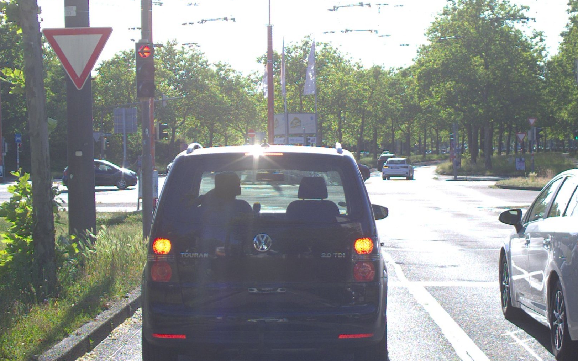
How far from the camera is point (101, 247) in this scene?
13970 mm

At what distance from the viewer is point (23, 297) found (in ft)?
35.5

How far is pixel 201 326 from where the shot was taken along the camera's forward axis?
795 cm

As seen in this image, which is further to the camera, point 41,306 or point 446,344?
point 41,306

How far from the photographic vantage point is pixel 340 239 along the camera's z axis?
8.00m

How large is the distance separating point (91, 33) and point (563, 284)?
728 centimetres

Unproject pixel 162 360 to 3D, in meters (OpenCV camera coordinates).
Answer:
(-0.87, 1.23, 8.40)

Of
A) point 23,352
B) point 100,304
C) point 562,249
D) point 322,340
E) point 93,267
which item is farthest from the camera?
point 93,267

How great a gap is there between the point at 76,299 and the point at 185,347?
4348 mm

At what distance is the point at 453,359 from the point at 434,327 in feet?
5.75

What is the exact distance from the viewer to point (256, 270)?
801 centimetres

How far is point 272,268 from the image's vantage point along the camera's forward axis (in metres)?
8.07

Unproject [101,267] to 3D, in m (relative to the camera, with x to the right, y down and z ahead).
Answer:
(-2.11, 0.98, 13.73)

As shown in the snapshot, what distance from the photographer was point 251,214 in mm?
9892

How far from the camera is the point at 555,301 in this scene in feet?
31.4

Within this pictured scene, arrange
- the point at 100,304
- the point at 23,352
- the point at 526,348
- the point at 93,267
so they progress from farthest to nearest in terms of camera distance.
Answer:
the point at 93,267
the point at 100,304
the point at 526,348
the point at 23,352

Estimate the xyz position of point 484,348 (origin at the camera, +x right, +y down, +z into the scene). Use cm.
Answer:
(159, 135, 990)

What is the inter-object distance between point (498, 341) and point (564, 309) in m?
1.09

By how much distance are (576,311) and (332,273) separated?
6.13 ft

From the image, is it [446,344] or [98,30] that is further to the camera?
[98,30]

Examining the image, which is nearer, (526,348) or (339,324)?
(339,324)

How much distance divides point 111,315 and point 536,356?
3882 mm

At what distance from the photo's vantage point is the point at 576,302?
8629 millimetres
